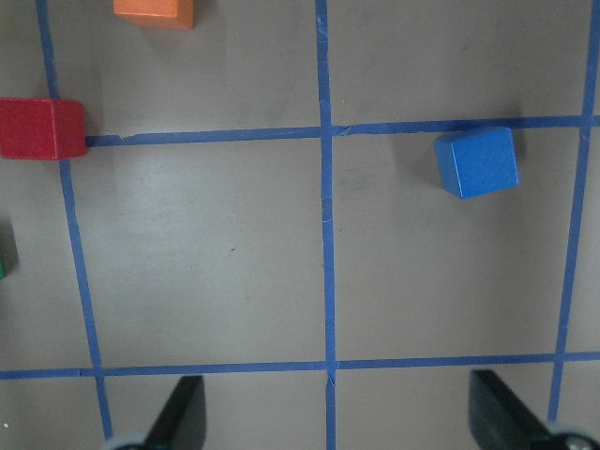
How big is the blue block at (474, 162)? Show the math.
True size ≈ 6.1 cm
Opposite edges: (440, 170), (514, 153)
Apparent size = sqrt((514 - 440)^2 + (170 - 153)^2) = 76 px
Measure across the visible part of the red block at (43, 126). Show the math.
True size ≈ 4.8 cm
Opposite edges: (43, 99), (43, 159)
Apparent size = 159 - 99 = 60 px
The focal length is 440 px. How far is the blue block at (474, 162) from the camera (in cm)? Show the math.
Distance from the camera = focal length * true size / apparent size = 440 * 6.1 / 76 = 35.3 cm
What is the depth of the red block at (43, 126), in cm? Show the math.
Distance from the camera = focal length * true size / apparent size = 440 * 4.8 / 60 = 35.2 cm
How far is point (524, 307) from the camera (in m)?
0.44
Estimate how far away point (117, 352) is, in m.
0.45
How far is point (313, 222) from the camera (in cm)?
41.8
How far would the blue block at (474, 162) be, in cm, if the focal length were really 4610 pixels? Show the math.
Distance from the camera = focal length * true size / apparent size = 4610 * 6.1 / 76 = 370.0 cm
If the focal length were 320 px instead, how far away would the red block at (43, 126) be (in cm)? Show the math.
Distance from the camera = focal length * true size / apparent size = 320 * 4.8 / 60 = 25.6 cm
